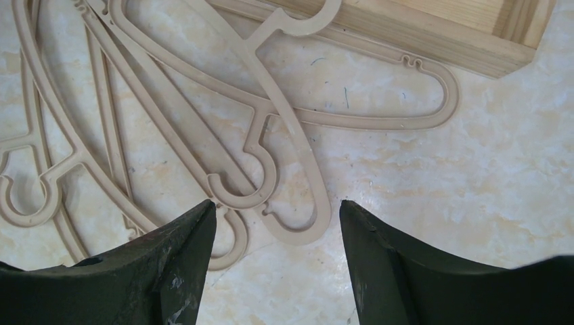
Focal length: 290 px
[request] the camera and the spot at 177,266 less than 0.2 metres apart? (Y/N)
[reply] Y.
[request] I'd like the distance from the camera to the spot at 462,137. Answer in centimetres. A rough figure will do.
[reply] 33 centimetres.
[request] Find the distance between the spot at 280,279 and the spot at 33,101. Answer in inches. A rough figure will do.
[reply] 15 inches.
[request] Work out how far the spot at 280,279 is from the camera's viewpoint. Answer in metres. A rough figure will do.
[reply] 0.35 metres.
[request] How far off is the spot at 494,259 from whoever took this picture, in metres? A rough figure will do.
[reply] 0.33 metres.
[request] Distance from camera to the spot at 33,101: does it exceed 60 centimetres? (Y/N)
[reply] N.
